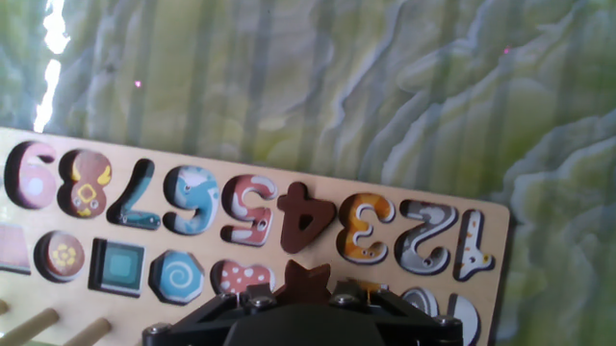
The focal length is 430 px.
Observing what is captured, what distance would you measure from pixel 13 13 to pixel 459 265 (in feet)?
1.14

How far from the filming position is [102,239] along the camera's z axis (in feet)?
0.98

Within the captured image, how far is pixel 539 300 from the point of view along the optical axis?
0.29 m

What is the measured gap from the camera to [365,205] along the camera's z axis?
286mm

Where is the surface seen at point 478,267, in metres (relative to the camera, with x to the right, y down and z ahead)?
(0.109, 0.064, 0.283)

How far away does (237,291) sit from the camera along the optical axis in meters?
0.29

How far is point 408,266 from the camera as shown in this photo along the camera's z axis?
0.29 meters

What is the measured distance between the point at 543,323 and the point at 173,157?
10.54 inches

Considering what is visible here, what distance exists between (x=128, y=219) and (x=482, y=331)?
248mm

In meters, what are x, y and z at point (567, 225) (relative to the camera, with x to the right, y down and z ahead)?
(0.166, 0.036, 0.282)

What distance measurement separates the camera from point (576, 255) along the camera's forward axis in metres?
0.28

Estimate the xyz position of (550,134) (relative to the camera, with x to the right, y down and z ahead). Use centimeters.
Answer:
(15.4, -2.2, 28.1)

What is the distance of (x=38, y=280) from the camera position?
0.996 feet

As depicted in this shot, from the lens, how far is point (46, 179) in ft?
0.99

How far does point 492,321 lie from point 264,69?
226mm

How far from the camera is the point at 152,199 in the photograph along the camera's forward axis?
11.62 inches

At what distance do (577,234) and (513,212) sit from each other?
1.67 inches

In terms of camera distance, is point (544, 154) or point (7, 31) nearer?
point (544, 154)

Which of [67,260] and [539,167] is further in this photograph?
[67,260]

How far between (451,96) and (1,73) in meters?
0.31

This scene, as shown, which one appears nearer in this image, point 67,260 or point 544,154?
point 544,154
